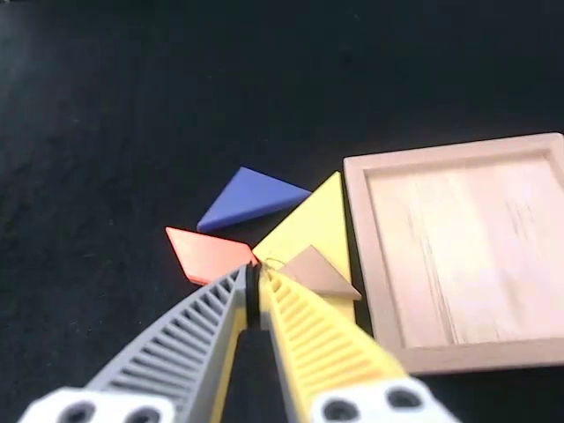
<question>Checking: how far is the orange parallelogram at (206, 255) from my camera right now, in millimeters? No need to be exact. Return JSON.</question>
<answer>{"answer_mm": 212}</answer>
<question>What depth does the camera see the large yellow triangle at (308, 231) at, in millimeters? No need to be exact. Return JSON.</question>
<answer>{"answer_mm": 218}</answer>
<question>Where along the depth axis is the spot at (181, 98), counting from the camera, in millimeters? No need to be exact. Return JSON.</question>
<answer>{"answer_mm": 304}</answer>
